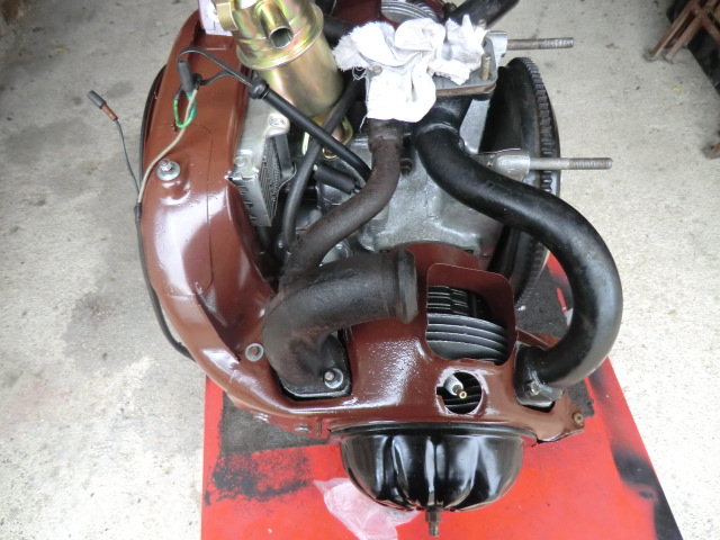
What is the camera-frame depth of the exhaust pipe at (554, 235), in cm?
43.3
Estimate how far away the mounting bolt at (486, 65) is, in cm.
41.7
